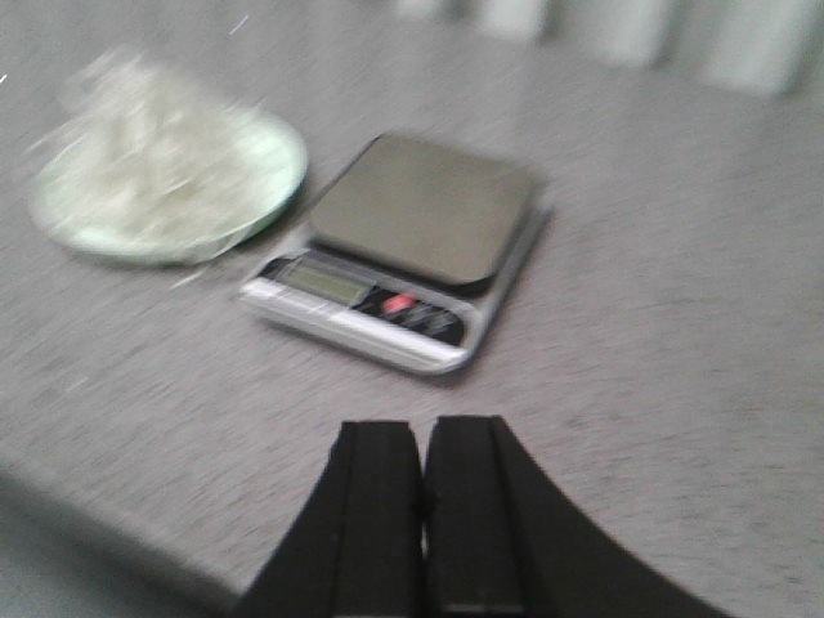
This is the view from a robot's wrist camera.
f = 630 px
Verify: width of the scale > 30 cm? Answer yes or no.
No.
